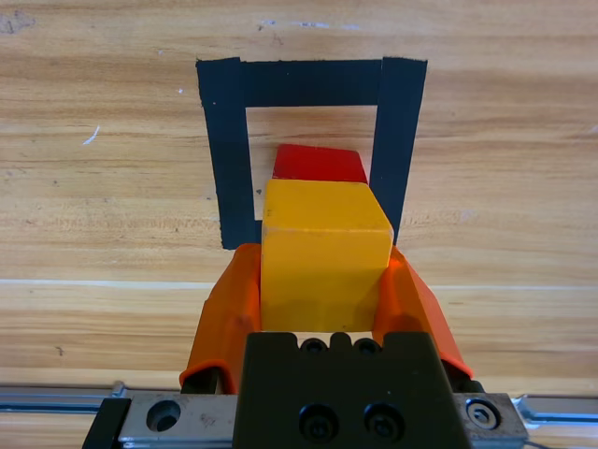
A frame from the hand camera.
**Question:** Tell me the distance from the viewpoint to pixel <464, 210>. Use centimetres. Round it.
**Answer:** Pixel <464, 210> appears at a camera distance of 20 centimetres.

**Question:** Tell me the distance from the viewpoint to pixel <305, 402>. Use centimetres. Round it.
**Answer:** Pixel <305, 402> appears at a camera distance of 7 centimetres.

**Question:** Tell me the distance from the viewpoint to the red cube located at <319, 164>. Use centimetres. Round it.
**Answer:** The red cube located at <319, 164> appears at a camera distance of 17 centimetres.

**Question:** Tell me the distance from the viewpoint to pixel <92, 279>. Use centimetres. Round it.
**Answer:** Pixel <92, 279> appears at a camera distance of 24 centimetres.

